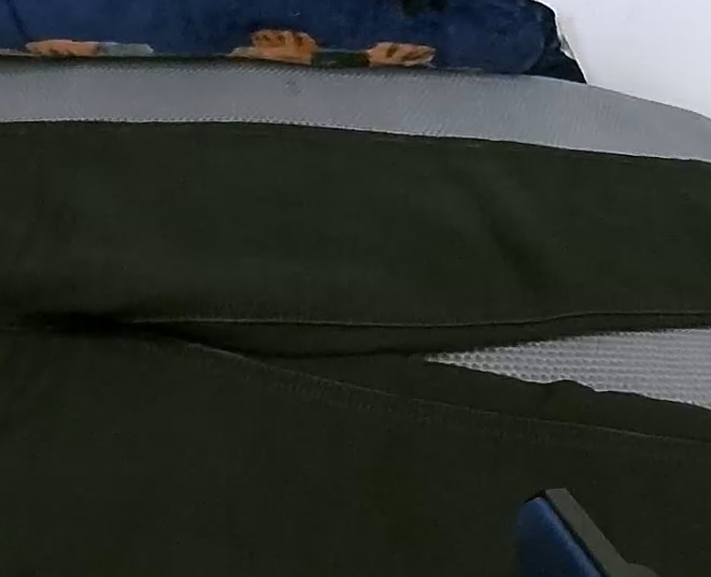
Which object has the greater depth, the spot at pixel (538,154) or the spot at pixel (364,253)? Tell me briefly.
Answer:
The spot at pixel (538,154) sits farther back.
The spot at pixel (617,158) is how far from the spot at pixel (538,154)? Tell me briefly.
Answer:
The distance is about 3.2 in.
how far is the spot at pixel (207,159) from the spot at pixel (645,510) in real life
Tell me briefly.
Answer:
Estimated: 13.2 in.
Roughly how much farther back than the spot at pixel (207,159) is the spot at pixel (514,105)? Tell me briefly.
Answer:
Approximately 4.8 in.
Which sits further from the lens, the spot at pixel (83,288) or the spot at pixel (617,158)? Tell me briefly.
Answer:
I'd go with the spot at pixel (617,158).
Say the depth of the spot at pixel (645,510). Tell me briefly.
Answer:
Roughly 11.1 in.
